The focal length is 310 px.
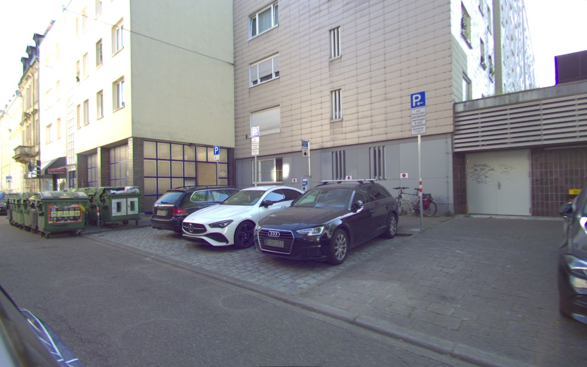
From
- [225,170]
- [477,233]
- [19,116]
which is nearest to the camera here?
[477,233]

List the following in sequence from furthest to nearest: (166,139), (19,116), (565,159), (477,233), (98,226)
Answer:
(19,116), (166,139), (98,226), (565,159), (477,233)

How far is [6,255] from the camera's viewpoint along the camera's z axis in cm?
713

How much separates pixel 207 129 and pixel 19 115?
31852 mm

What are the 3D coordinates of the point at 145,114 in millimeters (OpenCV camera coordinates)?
(-6883, -3155, 14593)

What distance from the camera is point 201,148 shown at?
17.2m

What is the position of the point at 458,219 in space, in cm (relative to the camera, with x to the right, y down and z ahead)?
(560, 118, 1006)

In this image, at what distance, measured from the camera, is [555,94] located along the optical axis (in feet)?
29.4

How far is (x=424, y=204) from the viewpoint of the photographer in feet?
35.1

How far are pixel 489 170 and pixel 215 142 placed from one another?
13330mm

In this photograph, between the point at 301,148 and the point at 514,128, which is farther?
the point at 301,148

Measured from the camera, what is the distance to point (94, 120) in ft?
57.0

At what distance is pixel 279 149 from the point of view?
1601 cm

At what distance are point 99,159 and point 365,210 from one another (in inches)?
717

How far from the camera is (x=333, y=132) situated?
45.4ft

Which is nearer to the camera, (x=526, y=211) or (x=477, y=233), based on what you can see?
(x=477, y=233)

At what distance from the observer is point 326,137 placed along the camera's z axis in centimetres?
1410

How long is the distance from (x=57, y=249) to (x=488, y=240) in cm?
1037

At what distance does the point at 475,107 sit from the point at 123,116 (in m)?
14.8

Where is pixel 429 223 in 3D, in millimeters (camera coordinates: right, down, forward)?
(4159, 1188, 9024)

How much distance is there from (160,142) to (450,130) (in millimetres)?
13029

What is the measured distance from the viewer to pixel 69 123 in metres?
21.2

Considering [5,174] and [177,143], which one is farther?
[5,174]
